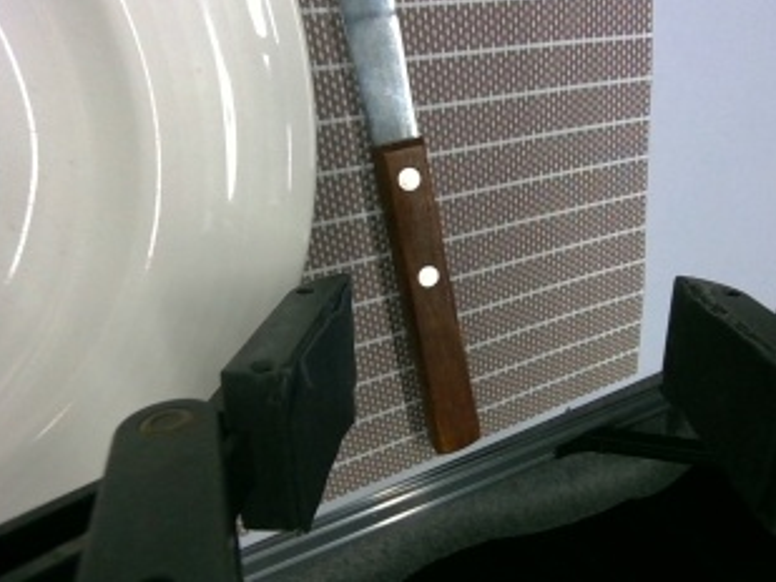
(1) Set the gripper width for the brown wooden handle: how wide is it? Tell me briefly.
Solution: Roughly 1.3 centimeters.
